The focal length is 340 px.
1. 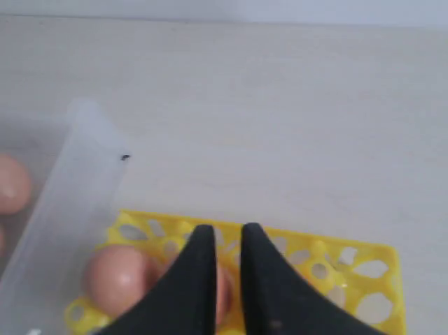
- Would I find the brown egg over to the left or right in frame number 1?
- Left
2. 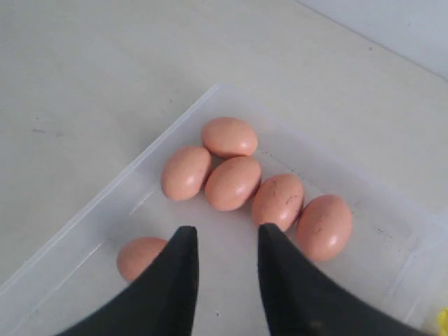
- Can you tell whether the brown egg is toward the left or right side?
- Right
